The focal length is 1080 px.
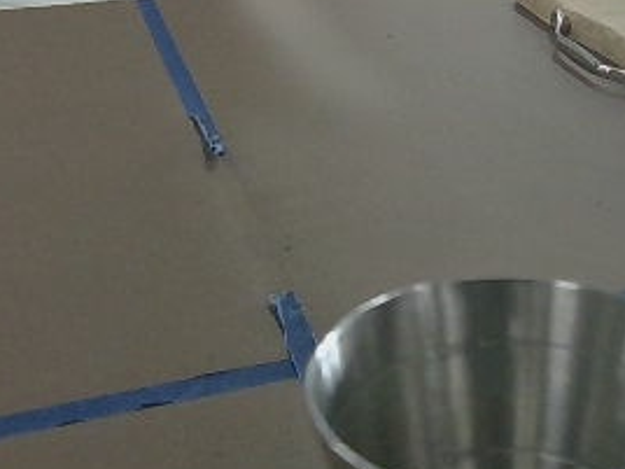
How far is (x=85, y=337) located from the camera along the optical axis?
0.355 m

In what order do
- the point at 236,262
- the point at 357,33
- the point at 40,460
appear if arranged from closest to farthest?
the point at 40,460
the point at 236,262
the point at 357,33

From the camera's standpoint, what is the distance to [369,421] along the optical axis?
18.4 centimetres

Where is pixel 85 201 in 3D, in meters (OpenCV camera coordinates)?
(-0.088, -0.013, 0.436)

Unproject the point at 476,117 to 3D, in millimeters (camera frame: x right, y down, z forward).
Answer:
(76, -54, 497)

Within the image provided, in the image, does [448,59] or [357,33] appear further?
[357,33]

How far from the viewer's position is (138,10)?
0.653 m

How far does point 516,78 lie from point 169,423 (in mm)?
298

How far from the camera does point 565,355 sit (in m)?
0.188

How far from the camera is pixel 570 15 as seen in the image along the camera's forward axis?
1.909 feet

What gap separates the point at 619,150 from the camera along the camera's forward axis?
0.462 m

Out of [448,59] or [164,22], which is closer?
[448,59]

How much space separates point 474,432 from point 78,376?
0.577ft

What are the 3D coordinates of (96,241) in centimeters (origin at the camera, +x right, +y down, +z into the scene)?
(-7.9, 0.2, 40.9)

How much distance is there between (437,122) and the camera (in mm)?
494

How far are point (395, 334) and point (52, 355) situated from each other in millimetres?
186

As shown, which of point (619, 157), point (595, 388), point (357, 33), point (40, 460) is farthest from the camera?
point (357, 33)

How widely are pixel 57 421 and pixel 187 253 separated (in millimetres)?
96

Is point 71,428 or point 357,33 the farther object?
point 357,33

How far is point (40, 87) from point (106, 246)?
171 mm

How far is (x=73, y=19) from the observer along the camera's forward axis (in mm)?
641

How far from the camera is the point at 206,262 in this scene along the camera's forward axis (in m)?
0.393

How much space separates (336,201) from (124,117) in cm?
13.3
